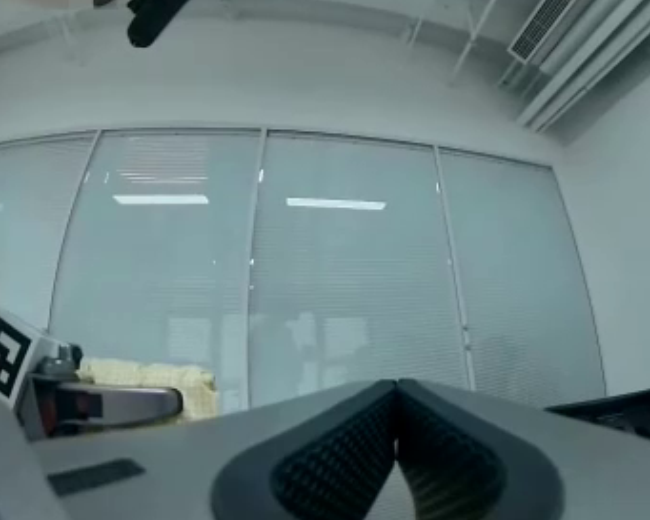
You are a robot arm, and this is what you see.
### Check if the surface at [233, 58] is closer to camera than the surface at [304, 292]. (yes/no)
No.

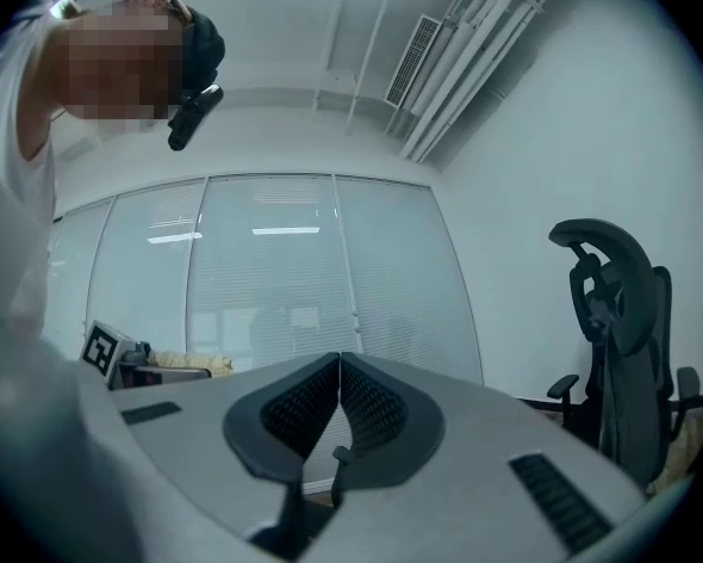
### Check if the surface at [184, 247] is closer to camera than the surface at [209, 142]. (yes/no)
Yes.

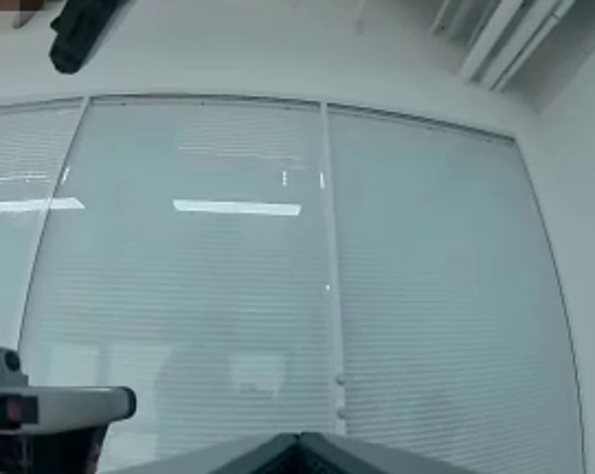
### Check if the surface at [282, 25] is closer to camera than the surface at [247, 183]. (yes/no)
No.

